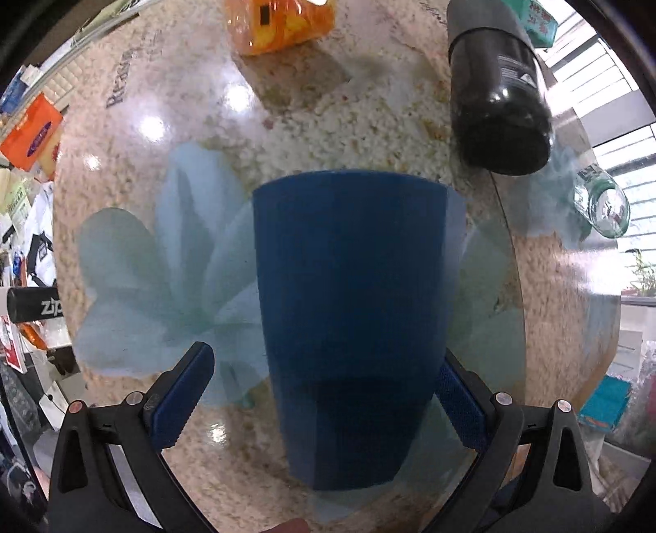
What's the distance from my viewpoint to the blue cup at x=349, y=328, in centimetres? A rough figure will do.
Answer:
6 centimetres
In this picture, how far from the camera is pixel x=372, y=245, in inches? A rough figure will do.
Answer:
2 inches
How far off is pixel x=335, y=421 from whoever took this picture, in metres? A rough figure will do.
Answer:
0.07 metres
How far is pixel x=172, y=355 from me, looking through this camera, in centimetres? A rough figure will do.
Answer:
12 centimetres
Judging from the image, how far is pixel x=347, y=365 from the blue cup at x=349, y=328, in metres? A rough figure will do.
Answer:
0.01 metres
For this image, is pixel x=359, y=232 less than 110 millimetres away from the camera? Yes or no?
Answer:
Yes
